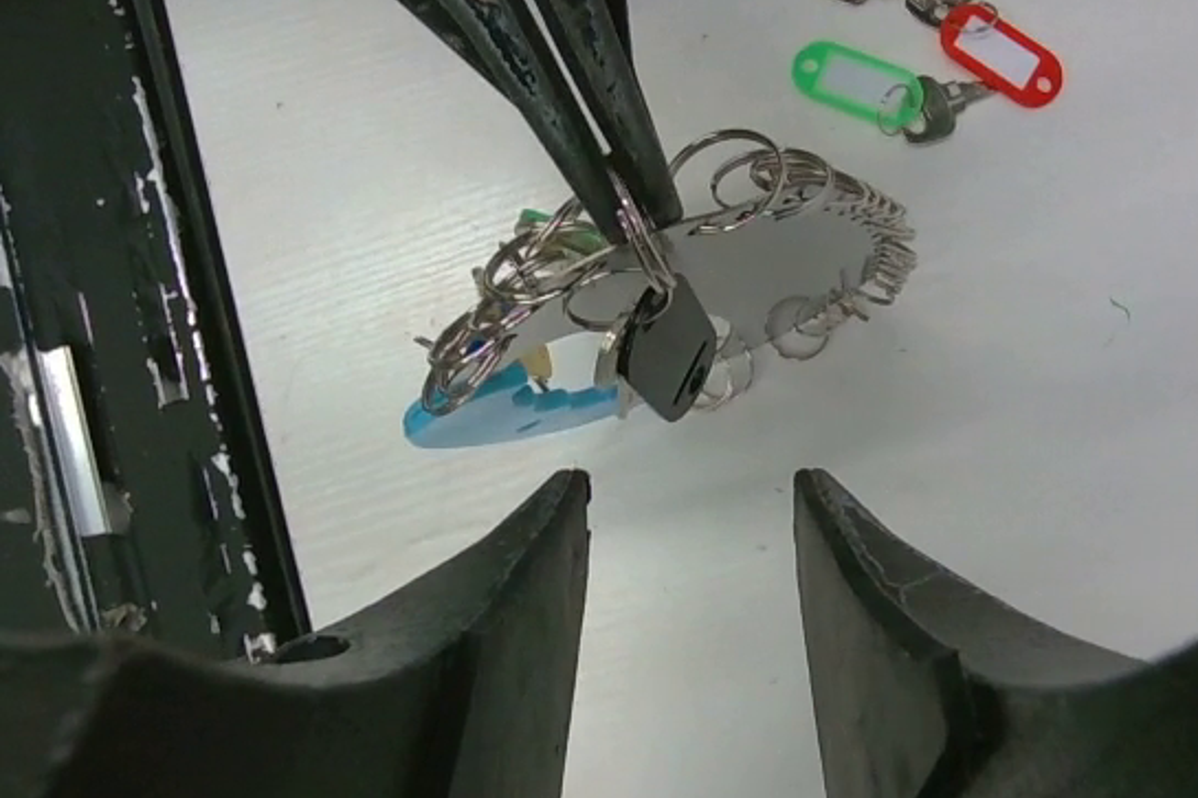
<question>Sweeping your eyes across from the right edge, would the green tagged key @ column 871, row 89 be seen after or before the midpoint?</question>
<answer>before</answer>
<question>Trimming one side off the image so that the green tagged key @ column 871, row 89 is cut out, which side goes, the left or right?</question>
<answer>right</answer>
